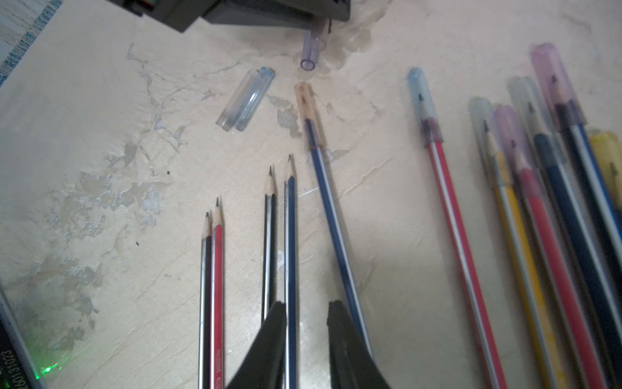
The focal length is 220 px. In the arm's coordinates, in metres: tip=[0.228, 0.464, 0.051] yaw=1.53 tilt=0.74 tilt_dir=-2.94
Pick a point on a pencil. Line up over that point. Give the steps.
Pencil: at (269, 292)
Where the gripper would land: (321, 301)
Error right in the picture ≈ -0.032 m
Error up in the picture ≈ 0.004 m
Picture right, in the arm's axes = (cos(yaw), sin(yaw)) = (cos(1.53), sin(1.53)) = (0.041, 0.999)
Picture up, in the arm's axes = (-sin(yaw), cos(yaw)) = (-0.999, 0.041)
Move = error right × picture right + error up × picture up = -0.032 × (0.041, 0.999) + 0.004 × (-0.999, 0.041) = (-0.005, -0.032) m
New position = tip + move = (0.228, 0.464) + (-0.005, -0.032) = (0.223, 0.432) m
Length of the move = √((-0.005)² + (-0.032)²) = 0.032 m
Lined up to begin with (within 0.02 m)? 0.032 ≥ 0.02, so no
